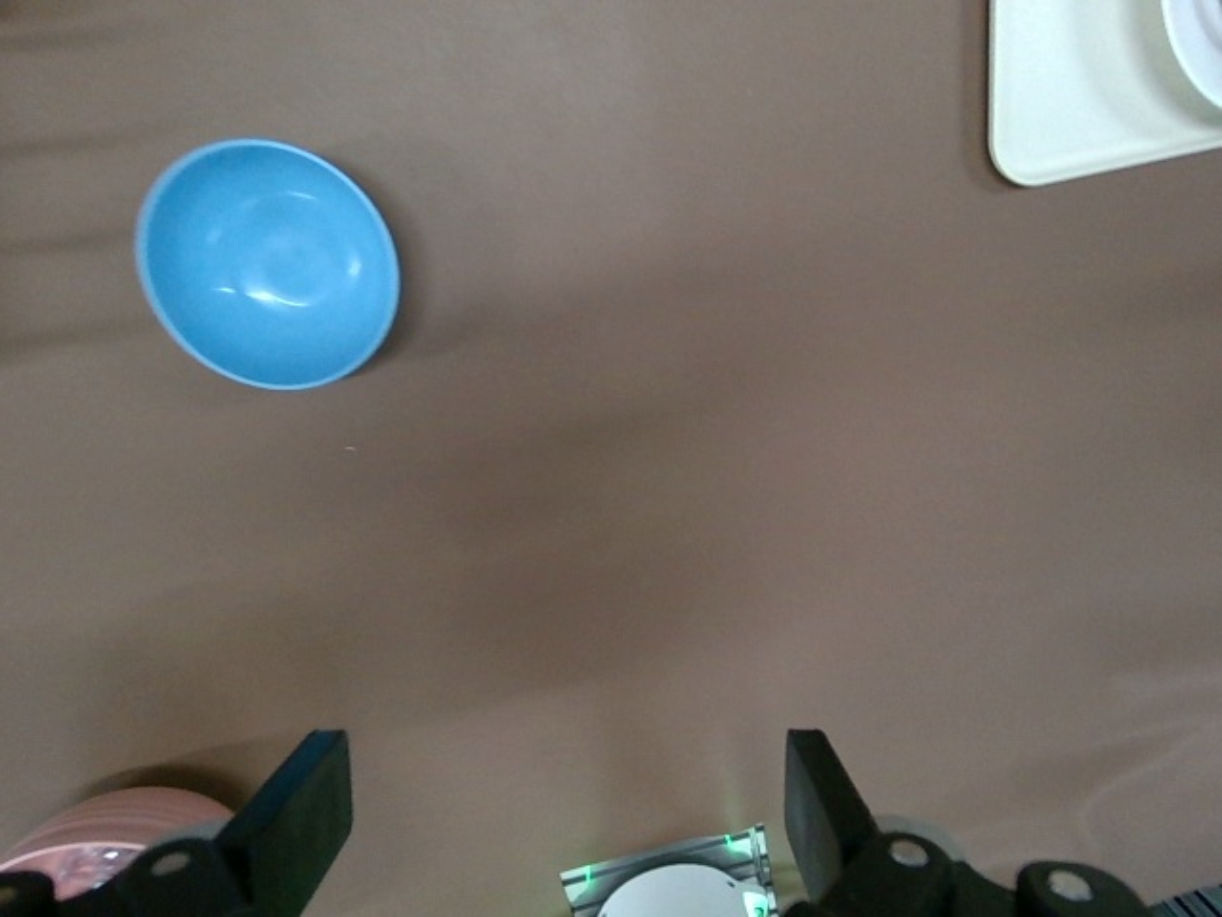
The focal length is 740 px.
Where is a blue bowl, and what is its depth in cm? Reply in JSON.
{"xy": [264, 253], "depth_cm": 43.5}
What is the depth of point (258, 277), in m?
0.440
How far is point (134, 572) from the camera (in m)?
0.506
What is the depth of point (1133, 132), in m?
0.493
